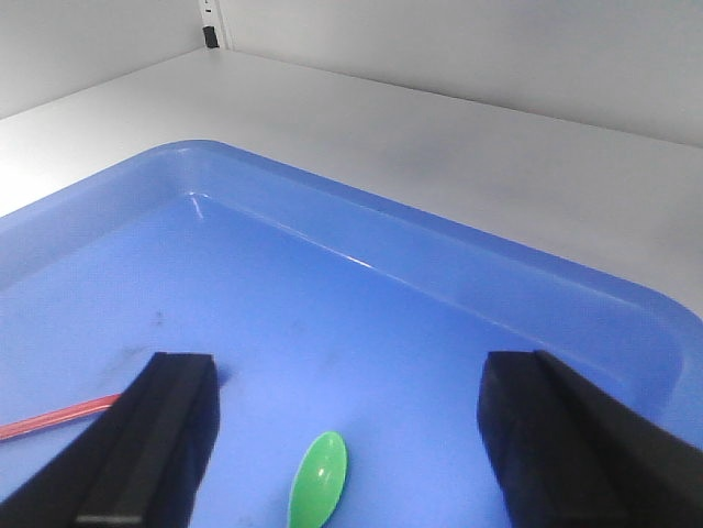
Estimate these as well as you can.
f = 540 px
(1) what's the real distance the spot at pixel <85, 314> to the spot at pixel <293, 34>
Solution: 37.9cm
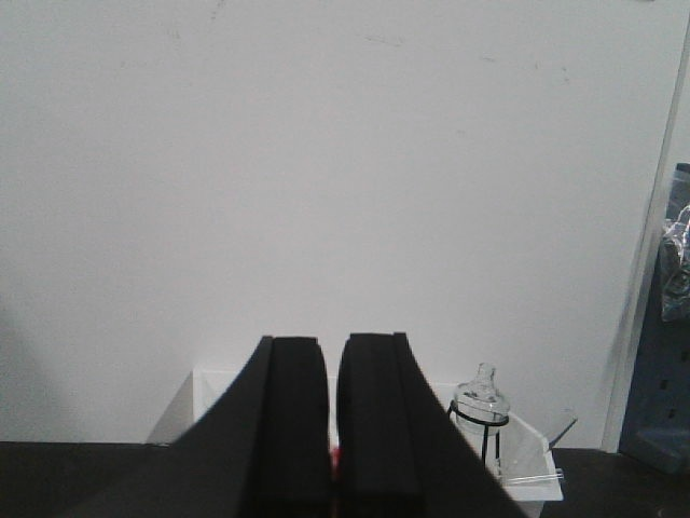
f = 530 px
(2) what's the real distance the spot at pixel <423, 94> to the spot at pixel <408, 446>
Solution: 78.0cm
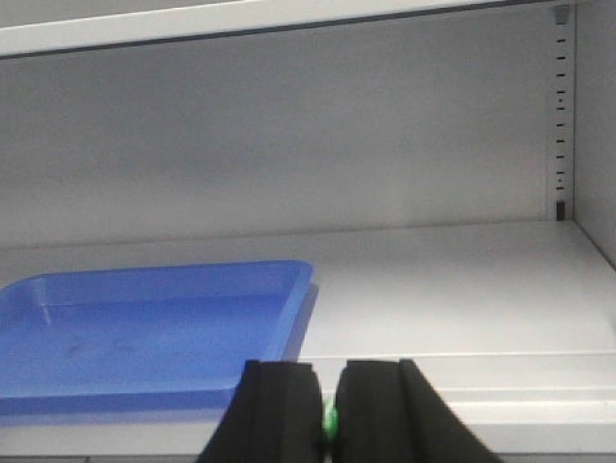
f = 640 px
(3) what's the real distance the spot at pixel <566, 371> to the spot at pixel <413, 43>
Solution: 46.1cm
